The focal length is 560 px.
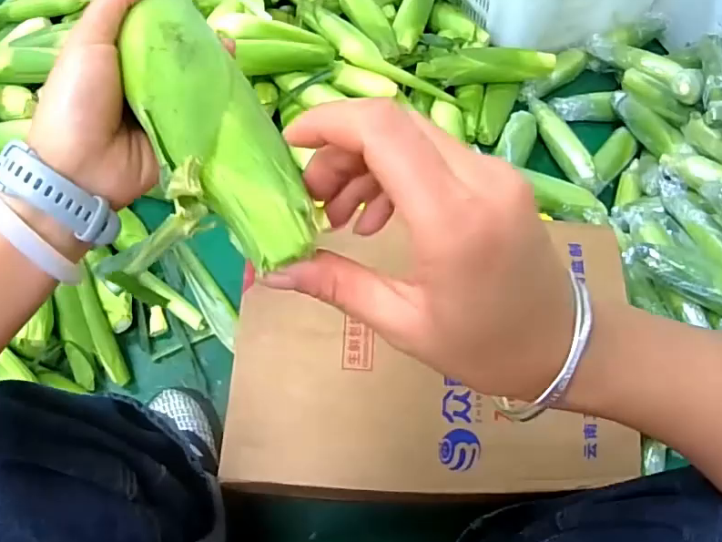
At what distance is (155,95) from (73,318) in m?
0.594

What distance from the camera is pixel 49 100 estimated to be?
0.654ft

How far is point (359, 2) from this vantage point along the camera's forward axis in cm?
93.3

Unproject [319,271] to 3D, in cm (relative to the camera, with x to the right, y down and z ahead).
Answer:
(-1.4, 0.0, 18.8)

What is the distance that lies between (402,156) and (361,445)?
39.6 centimetres

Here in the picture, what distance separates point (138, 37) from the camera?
21.3 cm

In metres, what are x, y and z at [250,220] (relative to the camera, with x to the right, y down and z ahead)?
(-0.037, -0.017, 0.183)

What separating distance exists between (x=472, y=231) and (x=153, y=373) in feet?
2.136

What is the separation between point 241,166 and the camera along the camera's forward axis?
18.5cm

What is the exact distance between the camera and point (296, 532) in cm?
63.8

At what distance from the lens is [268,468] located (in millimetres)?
489

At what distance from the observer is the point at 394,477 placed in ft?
1.643

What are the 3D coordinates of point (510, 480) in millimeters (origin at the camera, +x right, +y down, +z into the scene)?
(154, 202, 511)

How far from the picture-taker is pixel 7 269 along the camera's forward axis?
19.3 cm

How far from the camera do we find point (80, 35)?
0.205 metres
